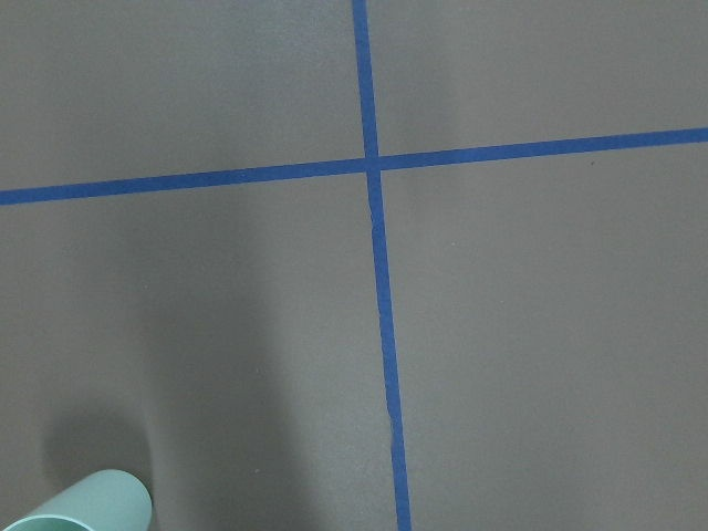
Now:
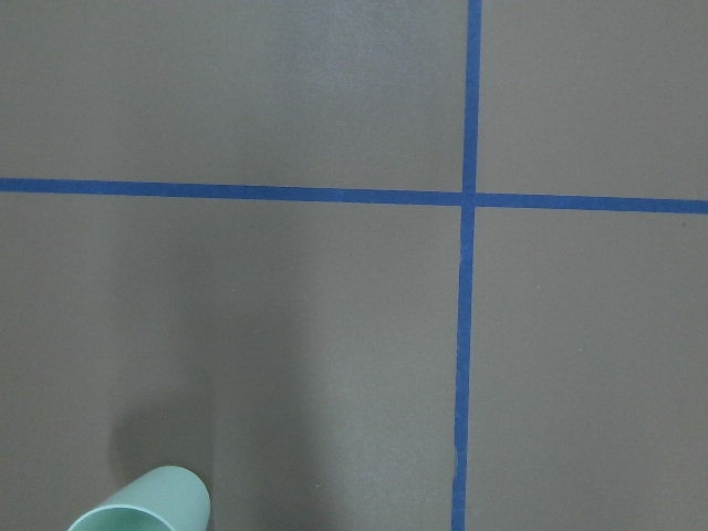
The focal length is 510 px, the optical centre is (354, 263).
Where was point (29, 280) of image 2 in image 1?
out of view
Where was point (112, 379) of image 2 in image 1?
[36, 391]
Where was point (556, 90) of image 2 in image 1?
[448, 41]
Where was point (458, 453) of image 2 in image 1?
[394, 419]
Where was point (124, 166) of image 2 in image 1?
[16, 173]
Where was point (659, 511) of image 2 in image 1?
[600, 450]
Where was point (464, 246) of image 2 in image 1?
[374, 212]
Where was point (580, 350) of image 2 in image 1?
[503, 301]
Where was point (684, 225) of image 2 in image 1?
[592, 163]
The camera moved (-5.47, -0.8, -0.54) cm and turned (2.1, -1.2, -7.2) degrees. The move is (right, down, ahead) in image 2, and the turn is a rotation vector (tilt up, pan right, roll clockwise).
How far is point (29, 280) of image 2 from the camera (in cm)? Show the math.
Same point in image 1: out of view, so can't triangulate
Depth ≈ 37.0 cm
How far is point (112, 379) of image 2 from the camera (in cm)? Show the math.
Same point in image 1: (36, 391)
Lens distortion: small
Corrected for the turn = (36, 391) rotated by (-2.1, 1.2, 7.2) degrees = (33, 369)
Shift in x = 33 - 112 = -79 px
Pixels from centre = 33 - 354 = -321 px
Depth = (focal length × move right - pixels from centre × move ahead) / shift = (510 × (-5.47) - (-321) × (-0.54)) / (-79) = (-2789.7 - 173.34) / (-79) = -2963.04 / (-79) = 37.5 cm
